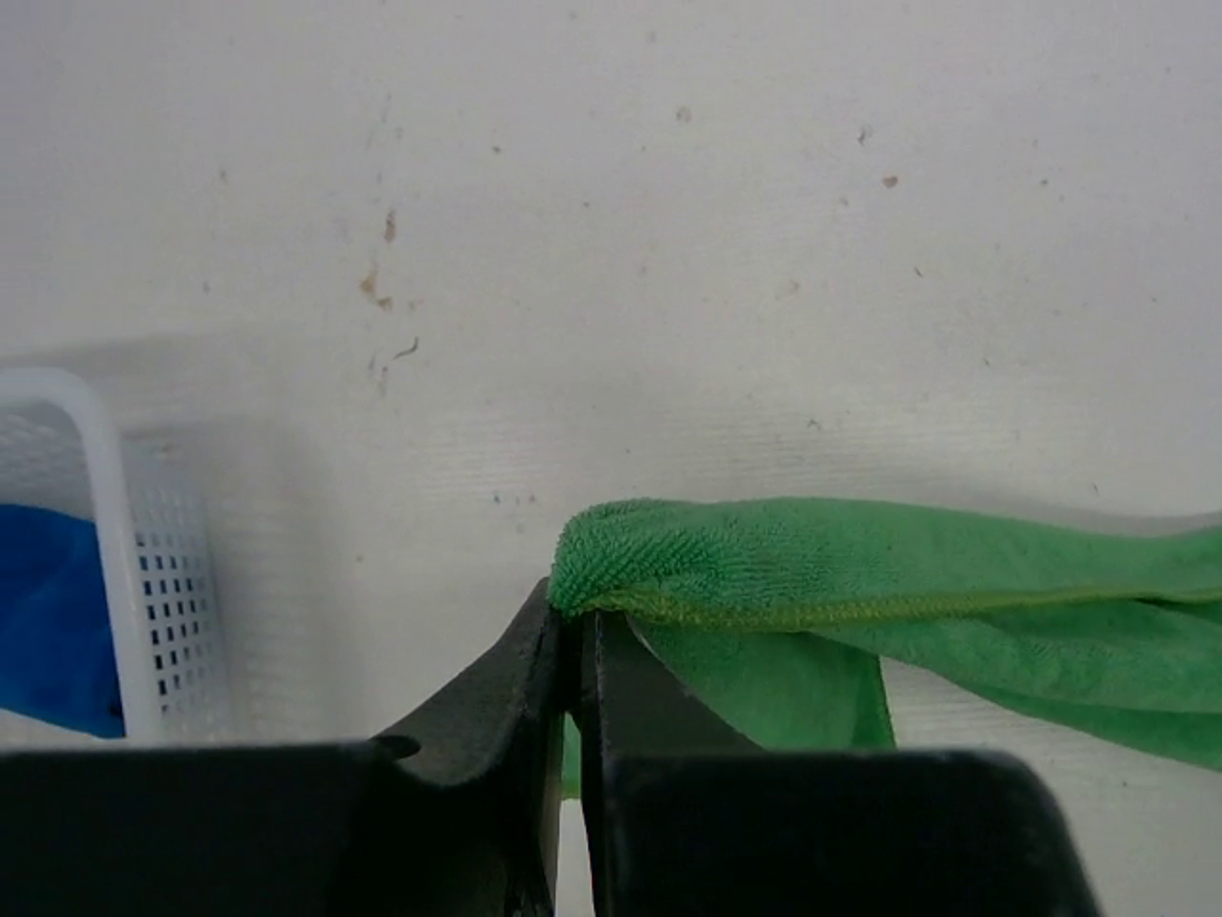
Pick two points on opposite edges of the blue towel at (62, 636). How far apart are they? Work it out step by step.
Physical span ≈ 10.1 cm
Opposite edges: (62, 514), (62, 725)
Span in pixels = 725 - 514 = 211 px
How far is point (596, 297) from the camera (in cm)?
37.5
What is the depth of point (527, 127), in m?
0.385
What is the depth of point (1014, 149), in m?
0.357
